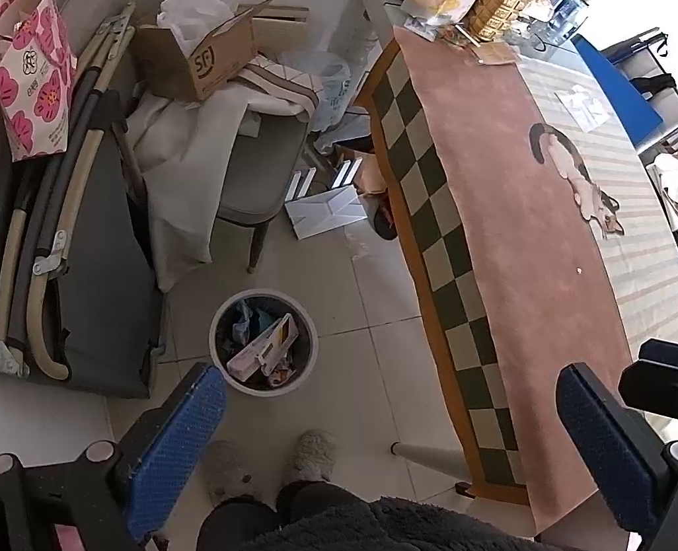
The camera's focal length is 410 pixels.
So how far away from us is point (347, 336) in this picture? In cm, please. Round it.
It's about 123 cm away.
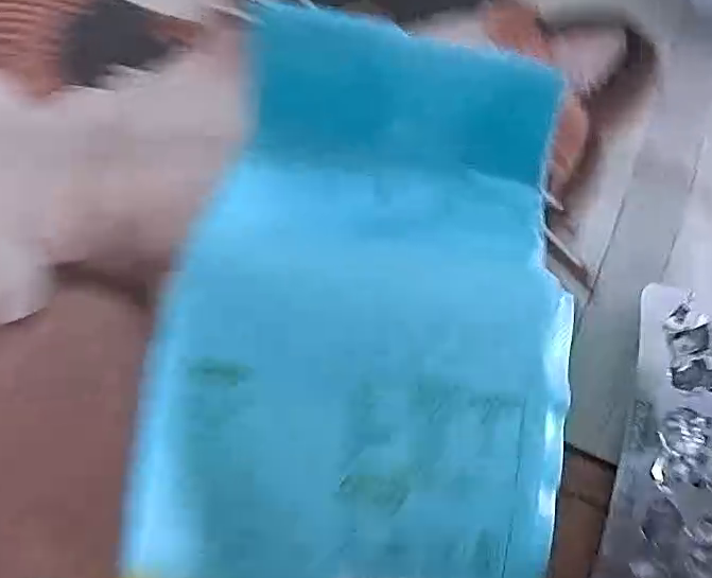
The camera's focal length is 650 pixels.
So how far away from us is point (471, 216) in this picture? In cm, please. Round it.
It's about 14 cm away.
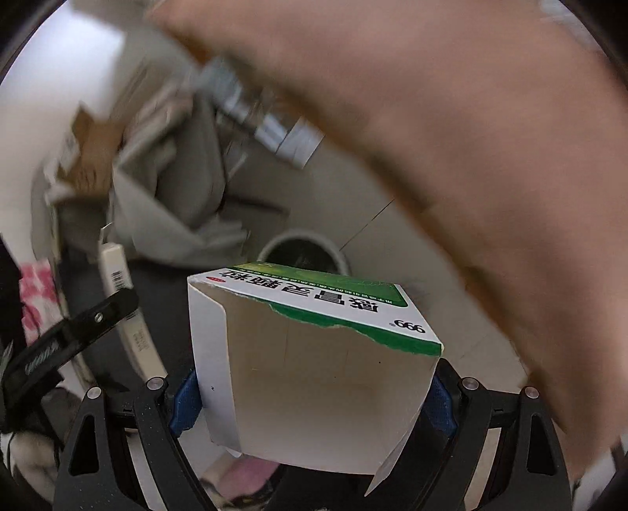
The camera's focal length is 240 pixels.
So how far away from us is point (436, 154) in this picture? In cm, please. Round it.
It's about 8 cm away.
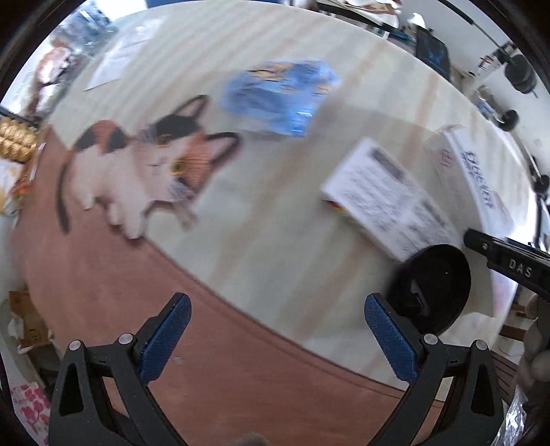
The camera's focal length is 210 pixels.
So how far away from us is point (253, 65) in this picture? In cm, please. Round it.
It's about 18 cm away.
